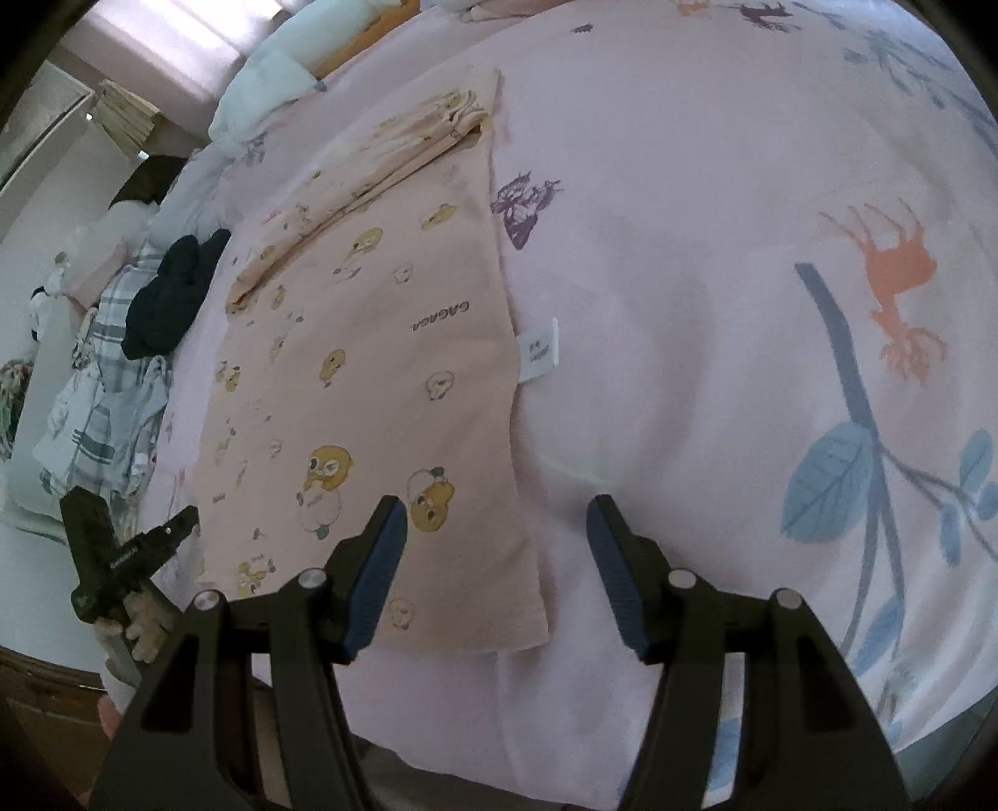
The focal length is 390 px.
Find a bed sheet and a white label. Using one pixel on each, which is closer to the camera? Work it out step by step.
Bed sheet: pixel (687, 312), depth ≈ 11.1 cm
White label: pixel (540, 351), depth ≈ 13.6 cm
Depths: 11.1 < 13.6
Closer: bed sheet
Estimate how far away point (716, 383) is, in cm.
10.0
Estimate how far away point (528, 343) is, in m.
0.140
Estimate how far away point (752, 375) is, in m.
0.094
